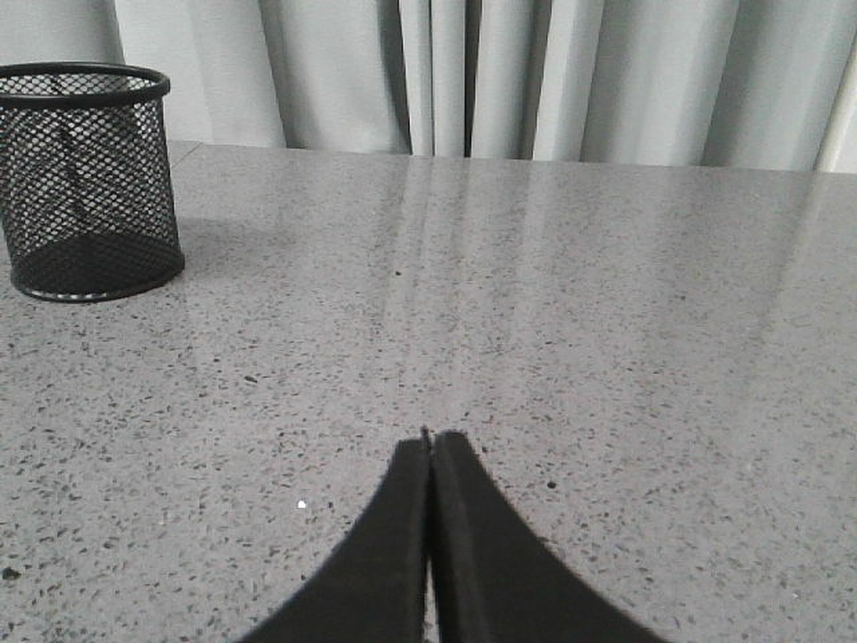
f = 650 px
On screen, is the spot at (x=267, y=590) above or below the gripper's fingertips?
The spot at (x=267, y=590) appears below the gripper's fingertips in the shot.
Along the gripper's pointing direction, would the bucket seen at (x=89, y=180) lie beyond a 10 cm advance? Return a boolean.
True
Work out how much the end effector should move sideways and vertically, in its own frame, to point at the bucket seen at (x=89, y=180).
It's 15.1 cm to the left and 2.1 cm up.
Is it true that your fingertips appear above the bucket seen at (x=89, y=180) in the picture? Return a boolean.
False.
